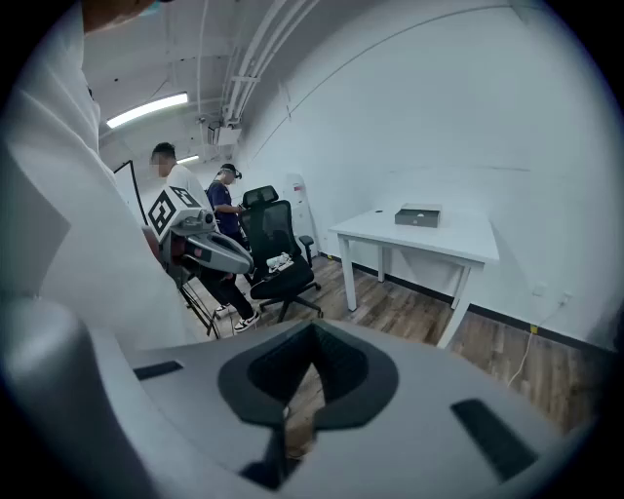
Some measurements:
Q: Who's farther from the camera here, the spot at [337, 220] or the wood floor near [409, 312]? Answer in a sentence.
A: That would be the spot at [337, 220].
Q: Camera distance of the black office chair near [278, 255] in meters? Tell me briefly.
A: Roughly 1.23 metres.
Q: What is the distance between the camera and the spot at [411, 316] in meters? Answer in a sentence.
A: The depth is 0.95 metres.
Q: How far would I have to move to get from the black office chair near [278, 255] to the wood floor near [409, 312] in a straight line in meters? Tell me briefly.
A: Looks like 1.17 metres.
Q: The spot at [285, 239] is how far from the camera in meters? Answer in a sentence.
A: It's roughly 1.24 metres from the lens.
